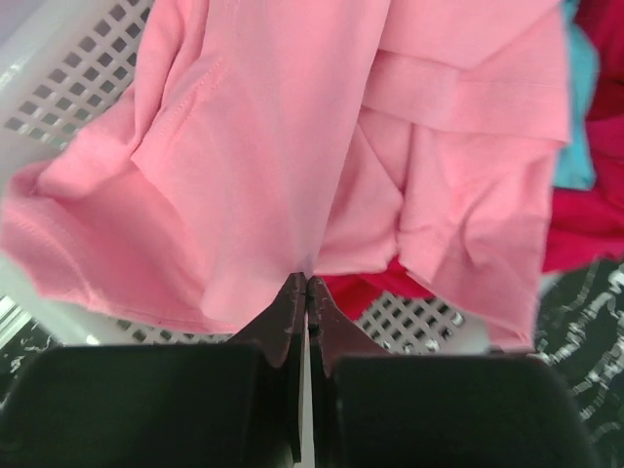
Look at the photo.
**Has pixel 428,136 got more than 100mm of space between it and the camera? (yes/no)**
Yes.

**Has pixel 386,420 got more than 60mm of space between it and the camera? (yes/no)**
No.

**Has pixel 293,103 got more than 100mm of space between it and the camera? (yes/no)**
Yes.

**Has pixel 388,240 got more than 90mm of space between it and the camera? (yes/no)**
Yes.

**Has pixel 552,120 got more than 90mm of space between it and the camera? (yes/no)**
Yes.

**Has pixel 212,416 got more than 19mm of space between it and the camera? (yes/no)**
Yes.

